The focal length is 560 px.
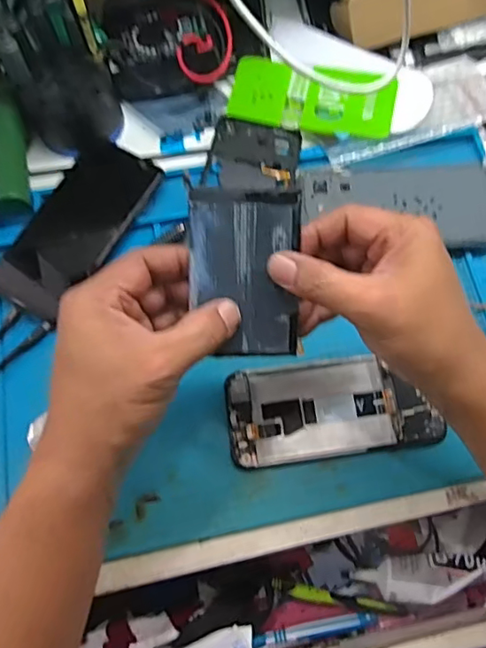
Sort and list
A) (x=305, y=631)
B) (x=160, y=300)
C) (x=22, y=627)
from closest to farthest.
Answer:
(x=22, y=627)
(x=160, y=300)
(x=305, y=631)

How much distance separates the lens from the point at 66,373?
31.2cm

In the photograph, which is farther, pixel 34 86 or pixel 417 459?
pixel 34 86

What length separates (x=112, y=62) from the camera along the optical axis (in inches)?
21.03

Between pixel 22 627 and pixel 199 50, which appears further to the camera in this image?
pixel 199 50

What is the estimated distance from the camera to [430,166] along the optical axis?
49.9 centimetres

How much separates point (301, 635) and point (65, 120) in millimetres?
491

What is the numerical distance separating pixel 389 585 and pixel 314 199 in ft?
1.11

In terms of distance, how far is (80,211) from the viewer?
0.73 metres

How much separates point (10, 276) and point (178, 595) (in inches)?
20.18

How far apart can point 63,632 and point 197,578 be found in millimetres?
170

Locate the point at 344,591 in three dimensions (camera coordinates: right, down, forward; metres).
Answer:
(0.091, 0.239, 0.475)

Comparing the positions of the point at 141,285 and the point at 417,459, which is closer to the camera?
the point at 141,285

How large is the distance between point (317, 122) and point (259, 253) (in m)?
0.24

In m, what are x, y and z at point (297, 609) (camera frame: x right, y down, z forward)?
(0.048, 0.255, 0.477)

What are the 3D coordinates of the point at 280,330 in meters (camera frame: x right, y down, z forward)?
(0.025, 0.005, 0.358)

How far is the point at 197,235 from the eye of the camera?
1.137ft

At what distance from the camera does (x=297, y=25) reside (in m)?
0.59

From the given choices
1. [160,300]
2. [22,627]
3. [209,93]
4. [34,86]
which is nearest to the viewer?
[22,627]

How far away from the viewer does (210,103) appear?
562 mm

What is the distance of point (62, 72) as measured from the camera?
0.52 m

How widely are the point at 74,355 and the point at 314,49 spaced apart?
421 millimetres

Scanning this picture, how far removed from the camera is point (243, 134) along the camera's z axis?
1.728 feet
